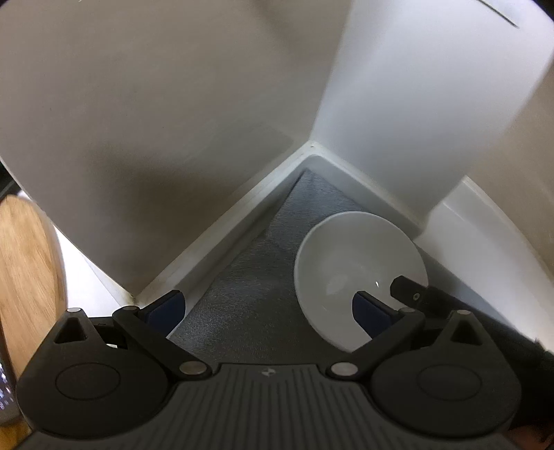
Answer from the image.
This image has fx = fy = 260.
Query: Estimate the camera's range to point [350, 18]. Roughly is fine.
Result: 0.14 meters
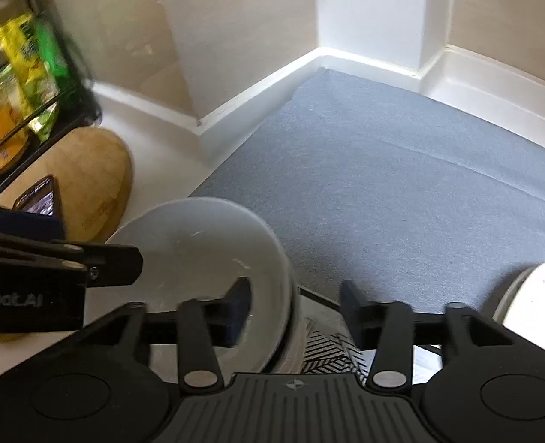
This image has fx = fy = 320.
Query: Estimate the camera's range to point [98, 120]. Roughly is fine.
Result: 0.46 meters
